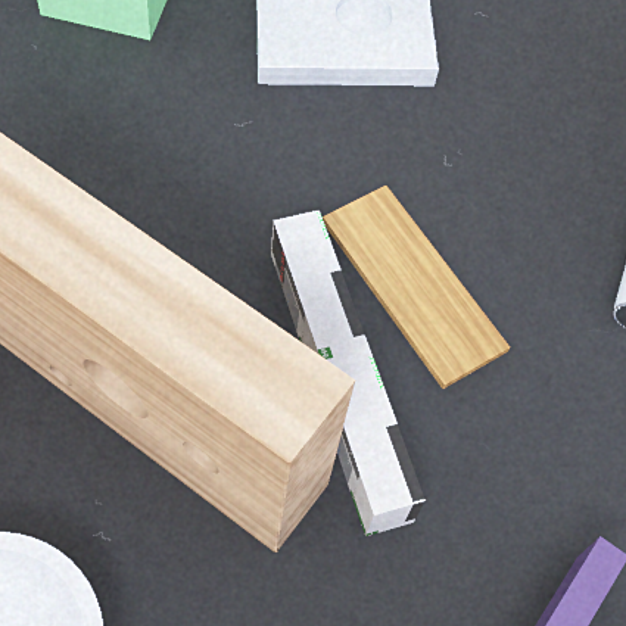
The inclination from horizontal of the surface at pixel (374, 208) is 0 degrees.
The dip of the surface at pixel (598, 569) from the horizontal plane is 0 degrees.
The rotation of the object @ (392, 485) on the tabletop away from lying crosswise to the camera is 73 degrees.
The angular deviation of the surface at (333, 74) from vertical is 2 degrees.
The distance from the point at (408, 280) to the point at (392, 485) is 7.5cm.
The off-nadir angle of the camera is 27 degrees.
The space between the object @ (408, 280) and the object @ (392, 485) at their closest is 0.7cm.
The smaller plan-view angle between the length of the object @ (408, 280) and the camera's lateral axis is 58 degrees.
